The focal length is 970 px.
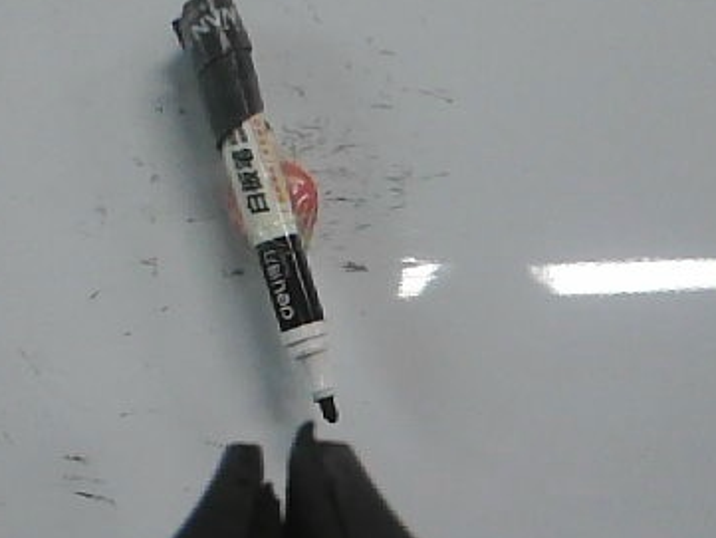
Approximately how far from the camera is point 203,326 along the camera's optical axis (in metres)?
0.320

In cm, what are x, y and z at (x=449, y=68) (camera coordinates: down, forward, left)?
(-6.7, 32.8, -3.0)

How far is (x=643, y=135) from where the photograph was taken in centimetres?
32.9

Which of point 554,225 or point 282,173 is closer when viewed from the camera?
point 282,173

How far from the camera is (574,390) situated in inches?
12.71

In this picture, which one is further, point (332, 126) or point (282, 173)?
point (332, 126)

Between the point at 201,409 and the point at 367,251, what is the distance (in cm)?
7.6

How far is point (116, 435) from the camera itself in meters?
0.317

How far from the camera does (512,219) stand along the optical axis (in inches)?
12.82

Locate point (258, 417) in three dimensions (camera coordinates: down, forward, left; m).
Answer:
(0.049, 0.319, 0.033)

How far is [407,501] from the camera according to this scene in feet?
1.048

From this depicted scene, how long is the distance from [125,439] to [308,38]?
5.78 inches

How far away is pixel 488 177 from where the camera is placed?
0.326 metres

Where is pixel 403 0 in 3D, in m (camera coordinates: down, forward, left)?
(-0.089, 0.329, -0.015)

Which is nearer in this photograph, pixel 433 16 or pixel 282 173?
pixel 282 173

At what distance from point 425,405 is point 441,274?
0.143 feet

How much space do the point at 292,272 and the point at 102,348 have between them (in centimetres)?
7.4

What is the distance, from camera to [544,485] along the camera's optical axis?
321mm

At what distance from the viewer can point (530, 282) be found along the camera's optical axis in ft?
1.065

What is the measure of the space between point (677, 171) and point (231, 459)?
246mm

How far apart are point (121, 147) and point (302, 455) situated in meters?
0.223
